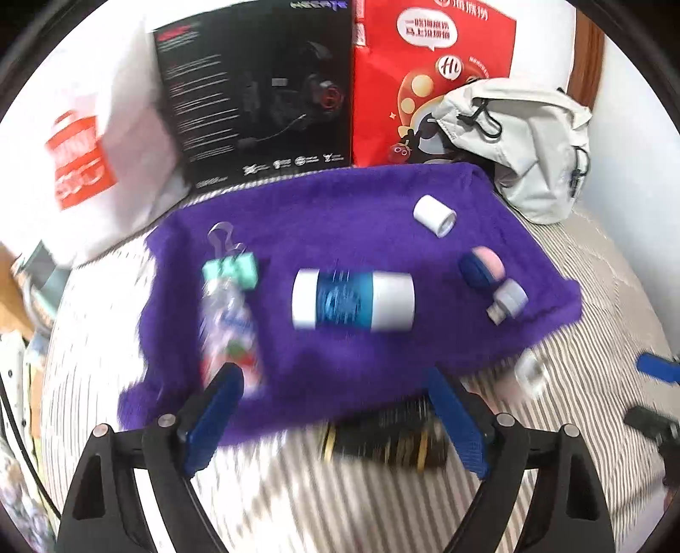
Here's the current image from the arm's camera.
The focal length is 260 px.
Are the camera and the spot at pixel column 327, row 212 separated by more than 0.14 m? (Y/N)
Y
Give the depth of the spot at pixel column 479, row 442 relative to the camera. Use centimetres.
about 6.1 cm
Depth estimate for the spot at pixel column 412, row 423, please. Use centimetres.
about 13.3 cm
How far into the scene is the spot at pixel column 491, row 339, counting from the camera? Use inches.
about 6.7 in
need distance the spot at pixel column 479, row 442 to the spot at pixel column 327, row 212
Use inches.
about 8.9 in
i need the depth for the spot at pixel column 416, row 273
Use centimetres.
about 20.5 cm
